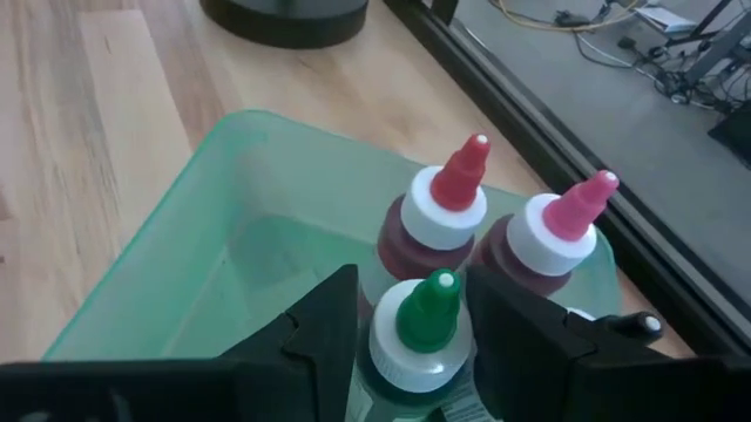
Prompt: Taking the tray seen at column 223, row 235 as reference, does the green-capped food coloring bottle seen at column 424, row 322 lie to the right or left of it in the picture?
Response: Right.

Prompt: The tray seen at column 223, row 235 is where the green-capped food coloring bottle seen at column 424, row 322 needs to go. Does it have to move closer to the camera or farther from the camera?
Response: Farther.

Prompt: Compared with the green-capped food coloring bottle seen at column 424, row 322, is the tray seen at column 223, row 235 down or up in the picture?
Response: Up.

